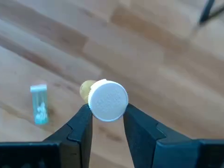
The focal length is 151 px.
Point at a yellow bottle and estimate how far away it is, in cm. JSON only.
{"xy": [103, 99], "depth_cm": 9.8}
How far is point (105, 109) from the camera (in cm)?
9.8
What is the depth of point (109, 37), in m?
0.274
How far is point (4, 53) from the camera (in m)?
0.272
